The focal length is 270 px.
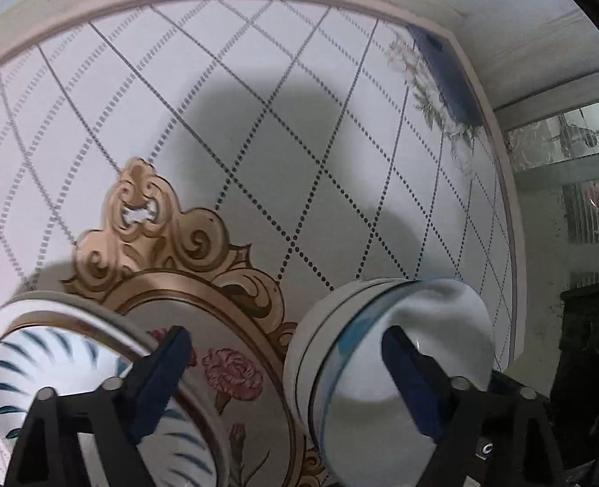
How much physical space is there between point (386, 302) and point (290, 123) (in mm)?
145

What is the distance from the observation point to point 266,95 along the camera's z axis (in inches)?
7.07

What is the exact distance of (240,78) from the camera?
0.174 m

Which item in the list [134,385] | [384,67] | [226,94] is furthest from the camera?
[384,67]

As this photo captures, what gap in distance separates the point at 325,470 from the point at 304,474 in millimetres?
21

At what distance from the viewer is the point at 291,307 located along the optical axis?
0.177m

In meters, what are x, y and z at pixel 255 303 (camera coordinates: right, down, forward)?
(-0.029, 0.039, 0.169)

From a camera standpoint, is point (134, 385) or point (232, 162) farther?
point (232, 162)

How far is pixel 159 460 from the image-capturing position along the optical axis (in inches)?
4.61

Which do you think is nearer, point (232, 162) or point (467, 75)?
point (232, 162)

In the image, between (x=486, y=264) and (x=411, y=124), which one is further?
(x=486, y=264)

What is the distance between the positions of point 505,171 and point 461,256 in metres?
0.181

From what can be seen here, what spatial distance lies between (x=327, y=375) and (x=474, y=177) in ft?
0.926

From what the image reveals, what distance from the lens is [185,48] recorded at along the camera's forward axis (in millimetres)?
160

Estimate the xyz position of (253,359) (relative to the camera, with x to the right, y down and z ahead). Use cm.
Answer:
(-3.0, 7.8, 16.6)

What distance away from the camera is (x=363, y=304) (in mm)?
108

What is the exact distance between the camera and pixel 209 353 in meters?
0.157

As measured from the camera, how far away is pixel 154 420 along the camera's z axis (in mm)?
64

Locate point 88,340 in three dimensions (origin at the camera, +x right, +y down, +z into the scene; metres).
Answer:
(-0.106, 0.048, 0.097)

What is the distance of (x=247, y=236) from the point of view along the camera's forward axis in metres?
0.170

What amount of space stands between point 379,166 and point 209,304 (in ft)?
0.548

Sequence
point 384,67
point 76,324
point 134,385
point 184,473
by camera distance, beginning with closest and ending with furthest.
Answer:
point 134,385, point 76,324, point 184,473, point 384,67

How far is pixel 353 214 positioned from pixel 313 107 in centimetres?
9.0
